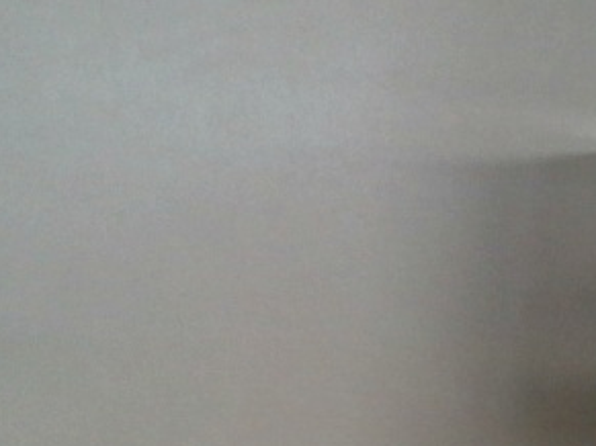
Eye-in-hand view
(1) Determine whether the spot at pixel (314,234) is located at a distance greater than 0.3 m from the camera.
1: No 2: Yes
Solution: 2
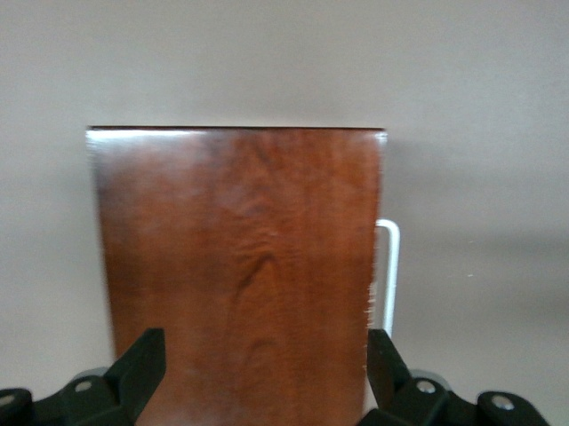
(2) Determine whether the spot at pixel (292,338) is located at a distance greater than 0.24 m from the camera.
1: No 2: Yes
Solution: 2
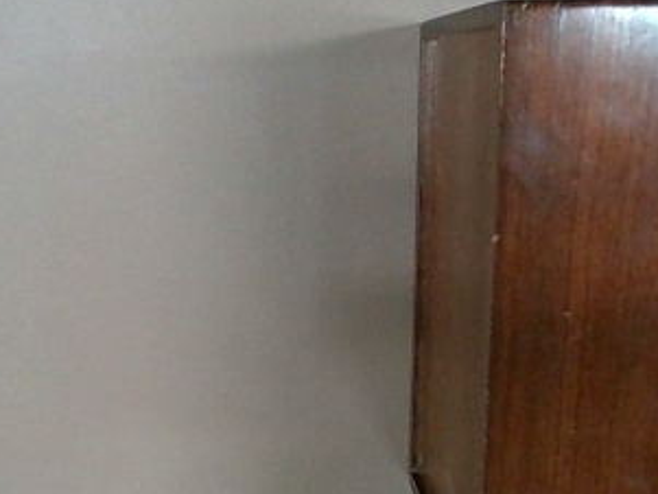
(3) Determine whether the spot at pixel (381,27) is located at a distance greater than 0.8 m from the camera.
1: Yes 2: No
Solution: 2
